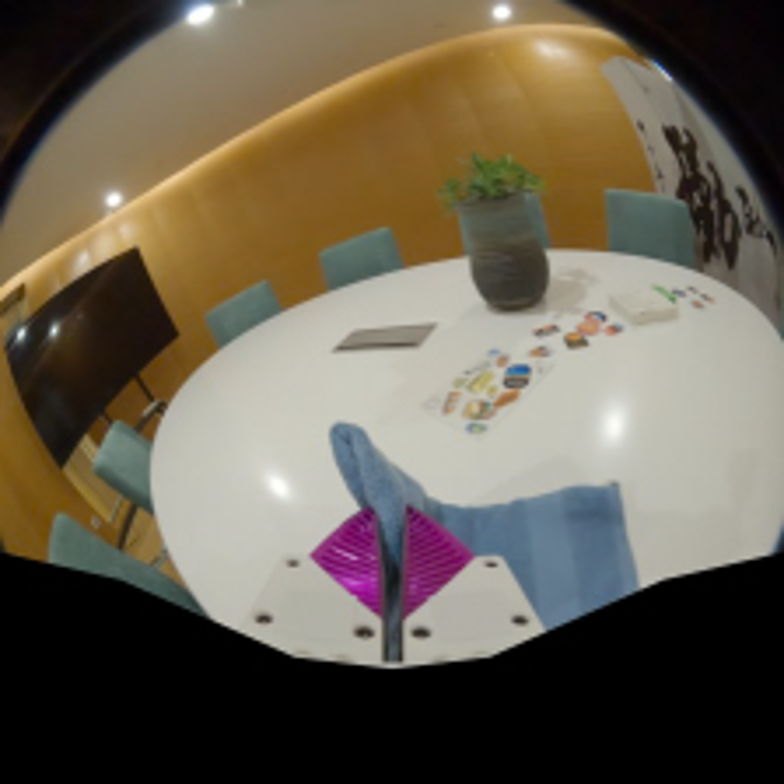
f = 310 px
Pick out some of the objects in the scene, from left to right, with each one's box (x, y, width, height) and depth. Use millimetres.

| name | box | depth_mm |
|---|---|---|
| teal chair | [206, 280, 74, 66] | 1772 |
| teal chair | [318, 228, 84, 62] | 1678 |
| gray flat tablet | [336, 322, 98, 28] | 801 |
| sticker sheet | [424, 346, 129, 92] | 502 |
| potted green plant | [438, 154, 112, 158] | 601 |
| teal chair | [525, 192, 25, 56] | 1208 |
| sticker sheet | [564, 312, 62, 38] | 535 |

